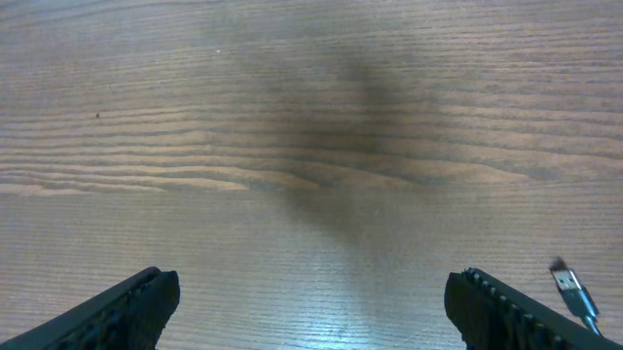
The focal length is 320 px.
Prompt: The plug near x=570, y=285 within 7 in of the fingers' ends? (Y/N)
Response: N.

